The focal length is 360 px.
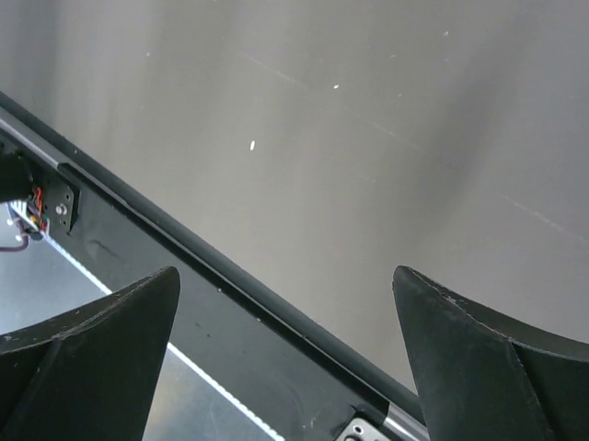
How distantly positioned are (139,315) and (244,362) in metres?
0.308

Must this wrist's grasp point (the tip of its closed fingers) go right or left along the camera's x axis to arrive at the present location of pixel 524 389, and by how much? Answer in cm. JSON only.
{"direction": "right", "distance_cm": 4.7}

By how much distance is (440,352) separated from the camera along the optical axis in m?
0.104

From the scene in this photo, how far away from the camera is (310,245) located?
31.9cm

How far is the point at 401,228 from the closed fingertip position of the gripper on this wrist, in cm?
15.5

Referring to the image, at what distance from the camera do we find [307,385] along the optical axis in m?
0.360

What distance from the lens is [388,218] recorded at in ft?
0.917

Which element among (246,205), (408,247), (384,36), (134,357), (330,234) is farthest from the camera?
(246,205)

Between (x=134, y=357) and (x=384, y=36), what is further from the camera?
(x=384, y=36)

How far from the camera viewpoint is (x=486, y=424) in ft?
0.263

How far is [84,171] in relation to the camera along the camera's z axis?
44.9cm

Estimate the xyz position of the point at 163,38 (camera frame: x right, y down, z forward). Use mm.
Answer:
(-121, -172, 331)

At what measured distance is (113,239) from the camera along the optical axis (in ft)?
1.444

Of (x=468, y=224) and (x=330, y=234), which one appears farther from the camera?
(x=330, y=234)

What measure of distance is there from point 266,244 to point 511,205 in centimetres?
20.2

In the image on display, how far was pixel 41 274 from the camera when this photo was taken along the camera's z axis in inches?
21.55

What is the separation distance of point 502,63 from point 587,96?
0.050 metres

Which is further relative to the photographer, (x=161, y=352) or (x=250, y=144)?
(x=250, y=144)

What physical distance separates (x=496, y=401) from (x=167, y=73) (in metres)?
0.359

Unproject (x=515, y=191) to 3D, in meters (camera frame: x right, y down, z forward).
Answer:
(0.146, -0.021, 0.235)

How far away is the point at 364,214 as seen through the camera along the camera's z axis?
0.944 ft

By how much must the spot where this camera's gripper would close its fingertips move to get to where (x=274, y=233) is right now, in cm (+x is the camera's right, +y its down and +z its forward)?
(-1.4, -1.1, 18.4)

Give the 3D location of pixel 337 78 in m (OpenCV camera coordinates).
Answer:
(0.032, -0.109, 0.269)

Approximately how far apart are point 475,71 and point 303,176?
14.4 centimetres

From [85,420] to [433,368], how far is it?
9.4 cm

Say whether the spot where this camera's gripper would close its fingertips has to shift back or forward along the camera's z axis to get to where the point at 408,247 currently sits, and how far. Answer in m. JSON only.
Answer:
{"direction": "forward", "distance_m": 0.129}

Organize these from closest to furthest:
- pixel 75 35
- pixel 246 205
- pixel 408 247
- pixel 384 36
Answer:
pixel 384 36
pixel 408 247
pixel 246 205
pixel 75 35
